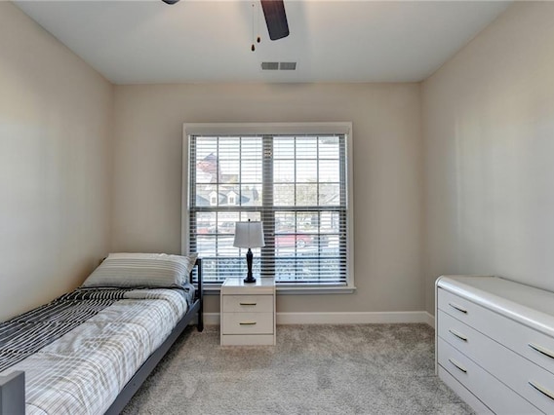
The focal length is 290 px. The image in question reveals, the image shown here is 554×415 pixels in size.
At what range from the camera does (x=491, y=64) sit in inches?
90.3

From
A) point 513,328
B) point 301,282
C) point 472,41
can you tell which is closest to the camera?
point 513,328

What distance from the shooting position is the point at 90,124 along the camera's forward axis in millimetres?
2859

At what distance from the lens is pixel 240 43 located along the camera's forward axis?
2.49 meters

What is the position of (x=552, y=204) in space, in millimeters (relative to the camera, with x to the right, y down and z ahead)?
(1703, -22, 1798)

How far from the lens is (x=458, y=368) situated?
194 cm

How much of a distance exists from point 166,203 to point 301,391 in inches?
90.9

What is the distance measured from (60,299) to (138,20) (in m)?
2.31

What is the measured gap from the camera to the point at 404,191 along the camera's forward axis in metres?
3.27

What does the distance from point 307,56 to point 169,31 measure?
123 cm

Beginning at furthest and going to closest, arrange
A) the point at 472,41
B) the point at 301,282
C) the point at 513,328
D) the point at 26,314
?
the point at 301,282
the point at 472,41
the point at 26,314
the point at 513,328

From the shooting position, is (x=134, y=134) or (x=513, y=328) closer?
(x=513, y=328)

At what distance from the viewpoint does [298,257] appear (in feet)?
10.6

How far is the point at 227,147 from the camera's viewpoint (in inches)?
127

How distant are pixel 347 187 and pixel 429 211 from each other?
0.92m

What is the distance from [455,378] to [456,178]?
66.8 inches

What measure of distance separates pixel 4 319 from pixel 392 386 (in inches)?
108

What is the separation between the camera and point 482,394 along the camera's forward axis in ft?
5.67

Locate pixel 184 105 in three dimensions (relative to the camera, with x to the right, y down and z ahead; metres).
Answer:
(-1.06, -1.17, 3.25)

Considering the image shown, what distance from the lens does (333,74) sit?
307 centimetres

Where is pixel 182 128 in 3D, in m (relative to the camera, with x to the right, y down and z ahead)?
(-1.07, -0.90, 3.23)

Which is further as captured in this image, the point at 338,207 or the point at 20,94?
the point at 338,207
